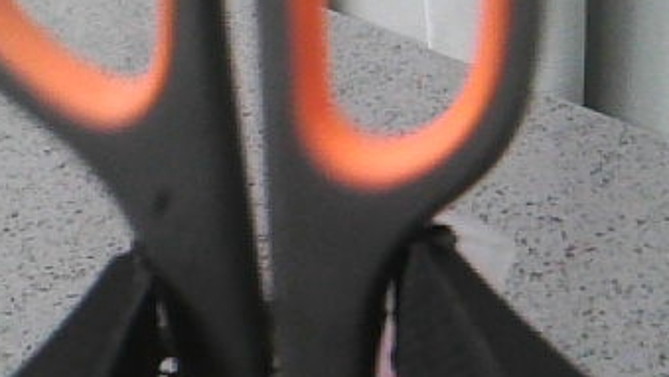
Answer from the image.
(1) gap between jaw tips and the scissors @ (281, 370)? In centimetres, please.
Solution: 0.7 cm
